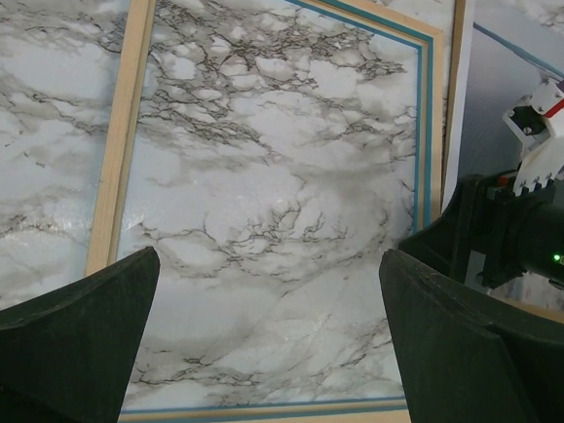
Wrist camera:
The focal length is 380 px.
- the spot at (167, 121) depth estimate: 33.6 centimeters
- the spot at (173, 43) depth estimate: 34.6 centimeters
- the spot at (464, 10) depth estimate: 48.2 centimeters
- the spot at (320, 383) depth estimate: 36.0 centimeters
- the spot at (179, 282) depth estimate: 32.4 centimeters
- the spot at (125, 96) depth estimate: 31.5 centimeters
